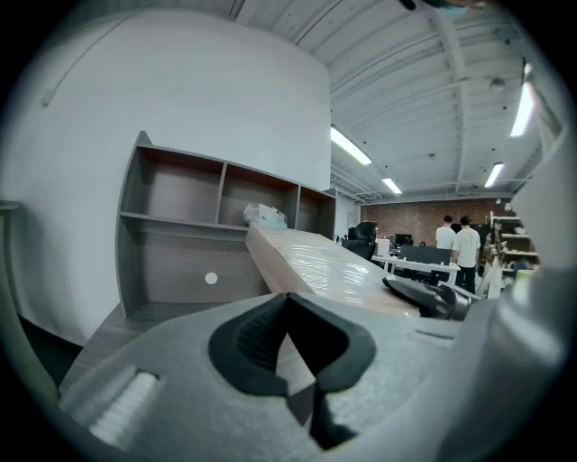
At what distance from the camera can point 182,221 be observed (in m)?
0.34

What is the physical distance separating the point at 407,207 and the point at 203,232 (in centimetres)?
593.7

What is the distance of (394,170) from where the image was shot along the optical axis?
291.9 cm

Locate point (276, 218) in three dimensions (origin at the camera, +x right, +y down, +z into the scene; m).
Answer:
(-0.050, -0.039, 0.530)

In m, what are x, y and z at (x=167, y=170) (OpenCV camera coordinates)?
(-0.461, -0.219, 0.391)

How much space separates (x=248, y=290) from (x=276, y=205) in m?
0.42

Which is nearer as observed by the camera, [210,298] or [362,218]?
[210,298]

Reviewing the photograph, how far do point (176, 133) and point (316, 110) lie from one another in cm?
90.2

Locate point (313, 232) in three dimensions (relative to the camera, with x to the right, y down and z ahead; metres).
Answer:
(0.142, 0.021, 0.790)

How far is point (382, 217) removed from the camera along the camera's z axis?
4.70m

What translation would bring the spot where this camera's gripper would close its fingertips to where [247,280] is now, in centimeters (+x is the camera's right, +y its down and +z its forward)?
(-19.7, 18.1, 47.3)

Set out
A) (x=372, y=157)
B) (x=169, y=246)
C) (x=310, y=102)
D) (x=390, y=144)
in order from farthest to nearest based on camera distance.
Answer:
1. (x=372, y=157)
2. (x=390, y=144)
3. (x=310, y=102)
4. (x=169, y=246)

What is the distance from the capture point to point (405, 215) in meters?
4.09

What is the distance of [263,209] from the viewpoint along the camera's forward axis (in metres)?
0.50

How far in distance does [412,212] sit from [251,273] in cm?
572.3

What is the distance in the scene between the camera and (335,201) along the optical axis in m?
0.71

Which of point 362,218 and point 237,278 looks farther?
point 362,218

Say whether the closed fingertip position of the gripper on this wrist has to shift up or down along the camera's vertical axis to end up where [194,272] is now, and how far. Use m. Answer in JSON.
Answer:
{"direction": "down", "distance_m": 0.122}

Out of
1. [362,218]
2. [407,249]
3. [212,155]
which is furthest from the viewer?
[362,218]

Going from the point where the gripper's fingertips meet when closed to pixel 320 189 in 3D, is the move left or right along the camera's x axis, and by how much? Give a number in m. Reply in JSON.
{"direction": "right", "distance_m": 0.187}

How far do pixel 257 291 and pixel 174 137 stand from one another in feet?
2.49

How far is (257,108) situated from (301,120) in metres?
0.29

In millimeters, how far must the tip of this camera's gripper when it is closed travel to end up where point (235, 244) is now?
500

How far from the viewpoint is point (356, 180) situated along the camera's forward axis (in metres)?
3.70

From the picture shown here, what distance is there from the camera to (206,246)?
0.49 m

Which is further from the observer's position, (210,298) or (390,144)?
(390,144)

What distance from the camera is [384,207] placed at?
15.348 feet
